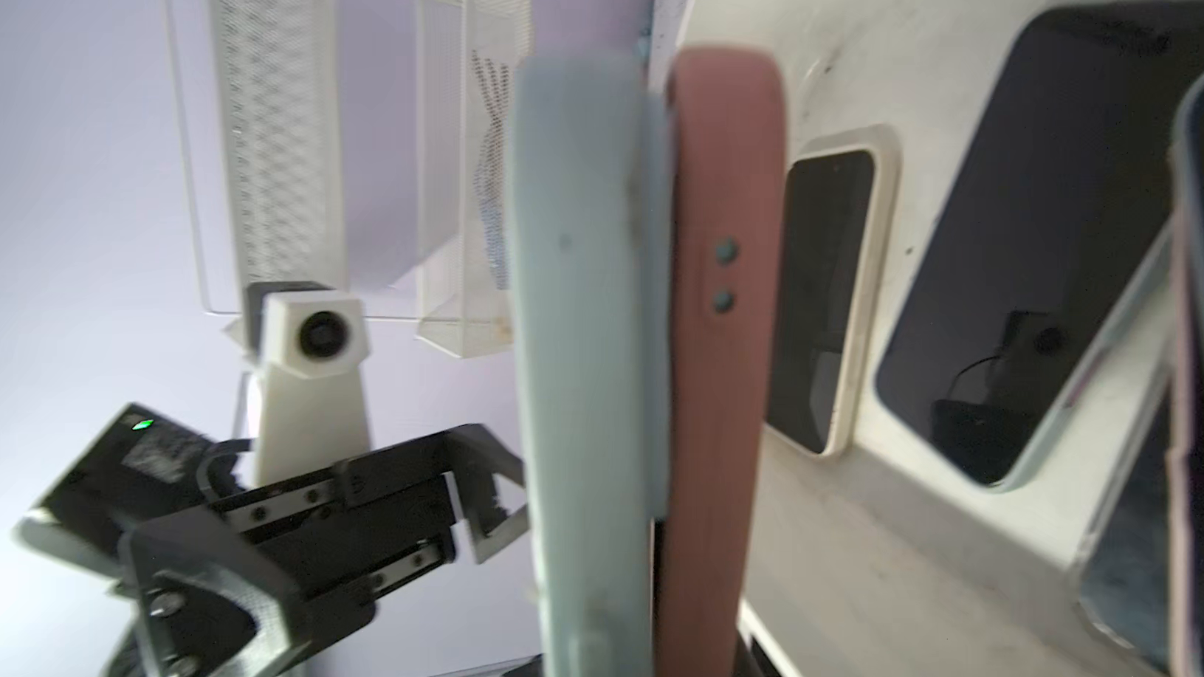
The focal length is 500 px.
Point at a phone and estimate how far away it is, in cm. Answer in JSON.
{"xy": [1047, 253], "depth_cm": 16.8}
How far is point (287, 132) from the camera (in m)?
0.456
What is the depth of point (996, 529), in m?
0.192
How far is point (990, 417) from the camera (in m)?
0.186
